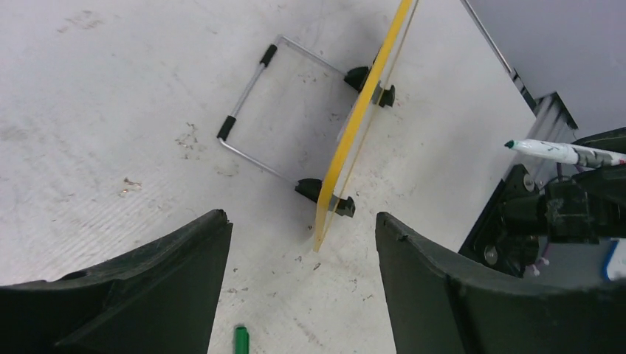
How far must the fingertips go to be at the white marker near 568,154 (mm)?
approx. 134 mm
